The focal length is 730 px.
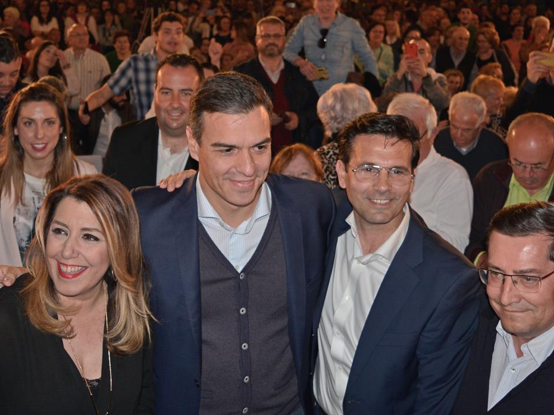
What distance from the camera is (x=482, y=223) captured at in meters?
3.95

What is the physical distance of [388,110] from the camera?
4.53m

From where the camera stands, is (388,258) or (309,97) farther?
(309,97)

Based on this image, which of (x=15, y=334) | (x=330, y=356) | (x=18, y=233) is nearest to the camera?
(x=15, y=334)

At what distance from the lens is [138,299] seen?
242 cm

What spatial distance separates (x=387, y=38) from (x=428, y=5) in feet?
15.8

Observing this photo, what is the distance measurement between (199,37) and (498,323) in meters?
10.7

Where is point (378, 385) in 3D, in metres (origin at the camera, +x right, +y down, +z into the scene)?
(0.33, 0.59, 2.41)

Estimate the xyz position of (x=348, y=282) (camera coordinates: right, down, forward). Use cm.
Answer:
(26, 27, 264)

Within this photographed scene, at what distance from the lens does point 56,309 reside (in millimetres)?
2296

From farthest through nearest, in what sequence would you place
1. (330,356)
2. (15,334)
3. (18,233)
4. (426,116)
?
1. (426,116)
2. (18,233)
3. (330,356)
4. (15,334)

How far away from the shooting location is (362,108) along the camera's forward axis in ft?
15.6

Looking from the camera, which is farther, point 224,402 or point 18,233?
point 18,233

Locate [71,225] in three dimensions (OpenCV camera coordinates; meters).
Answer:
(-0.64, 0.06, 2.32)

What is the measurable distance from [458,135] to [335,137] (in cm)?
108

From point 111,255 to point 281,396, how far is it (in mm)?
786

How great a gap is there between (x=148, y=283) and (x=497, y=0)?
48.2ft

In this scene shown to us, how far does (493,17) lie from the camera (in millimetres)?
14827

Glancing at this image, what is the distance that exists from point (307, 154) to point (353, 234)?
4.98 ft

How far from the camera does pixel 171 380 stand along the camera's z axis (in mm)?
2453

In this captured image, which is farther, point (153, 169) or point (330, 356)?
point (153, 169)

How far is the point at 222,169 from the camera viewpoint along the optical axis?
95.5 inches

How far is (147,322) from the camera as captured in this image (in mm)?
2418
